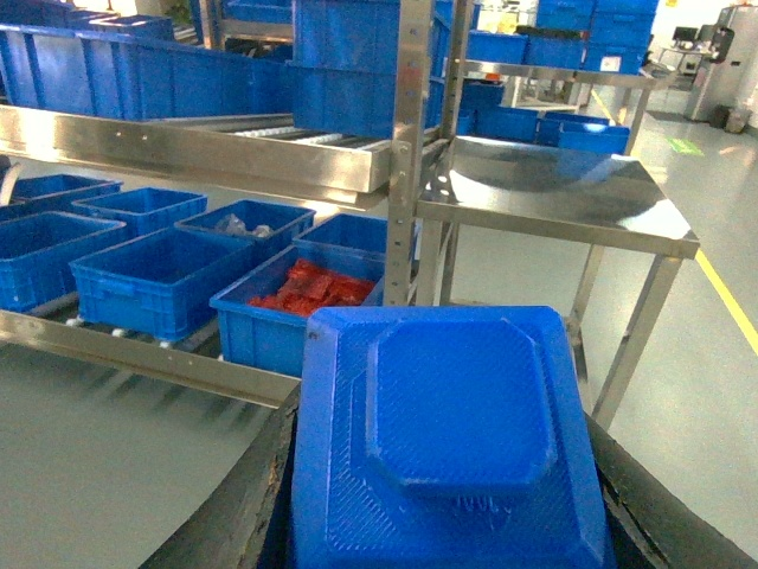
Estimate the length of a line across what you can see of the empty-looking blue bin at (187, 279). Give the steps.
True size ≈ 51.1 cm
Edges: (81, 315), (257, 256)
Size in the image = sqrt((257 - 81)^2 + (315 - 256)^2) = 186 px
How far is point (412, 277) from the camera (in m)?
1.131
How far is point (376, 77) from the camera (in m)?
1.193
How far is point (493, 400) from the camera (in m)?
0.070
